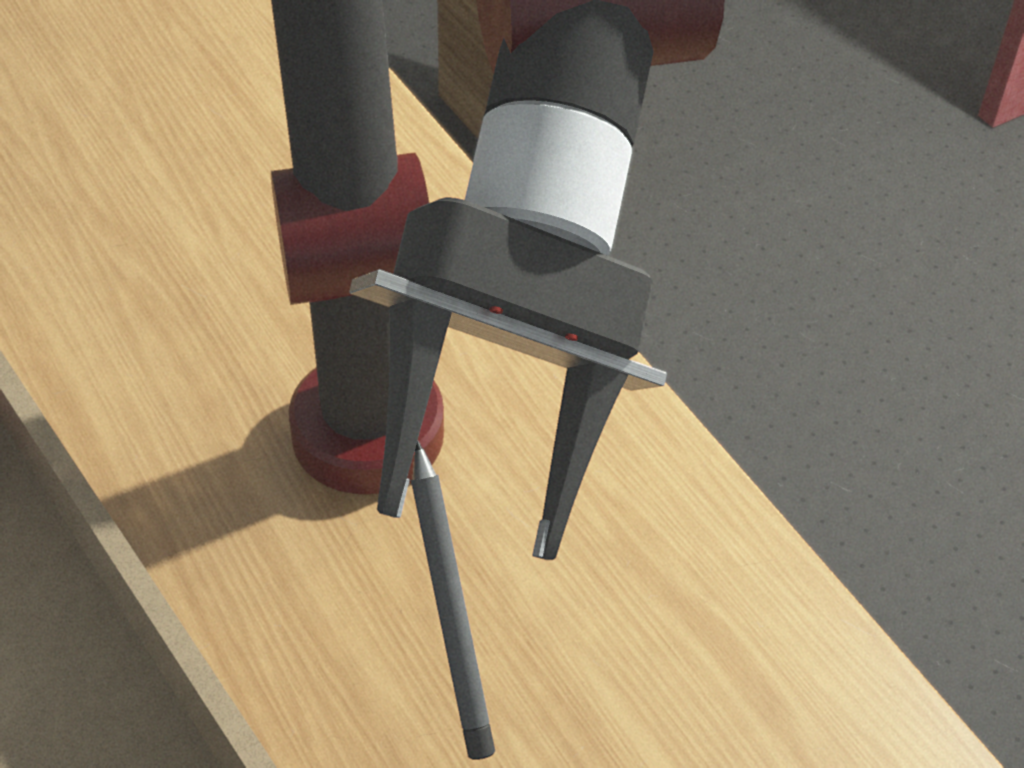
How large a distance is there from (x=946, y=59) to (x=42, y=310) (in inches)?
65.30

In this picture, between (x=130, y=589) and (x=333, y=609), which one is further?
(x=333, y=609)

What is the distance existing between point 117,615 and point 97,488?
0.347 ft

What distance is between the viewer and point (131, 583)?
0.905 m

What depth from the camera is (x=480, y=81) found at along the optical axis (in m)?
2.150

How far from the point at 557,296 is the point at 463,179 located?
0.676 meters

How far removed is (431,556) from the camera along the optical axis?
1.893 feet

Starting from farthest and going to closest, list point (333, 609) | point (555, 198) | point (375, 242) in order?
point (333, 609), point (375, 242), point (555, 198)

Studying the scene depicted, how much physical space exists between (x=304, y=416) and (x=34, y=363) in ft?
0.716

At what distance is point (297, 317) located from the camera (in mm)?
1149

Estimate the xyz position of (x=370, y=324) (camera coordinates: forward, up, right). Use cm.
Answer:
(94.8, 3.6, -8.6)

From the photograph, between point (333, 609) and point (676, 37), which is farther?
point (333, 609)

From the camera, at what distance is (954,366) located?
77.60 inches

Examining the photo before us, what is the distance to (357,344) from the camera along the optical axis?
959 millimetres

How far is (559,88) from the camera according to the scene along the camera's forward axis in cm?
59.4

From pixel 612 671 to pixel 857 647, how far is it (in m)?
0.155

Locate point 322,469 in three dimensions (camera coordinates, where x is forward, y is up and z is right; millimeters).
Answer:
(1030, -57, -125)

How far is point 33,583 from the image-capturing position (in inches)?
38.91

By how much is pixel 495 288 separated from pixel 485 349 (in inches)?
21.81

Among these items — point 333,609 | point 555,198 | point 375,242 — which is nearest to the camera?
point 555,198

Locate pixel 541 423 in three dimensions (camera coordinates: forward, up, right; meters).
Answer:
(1.088, -0.028, 0.021)

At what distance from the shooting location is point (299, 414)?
41.05 inches

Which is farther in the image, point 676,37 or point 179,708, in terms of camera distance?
point 179,708
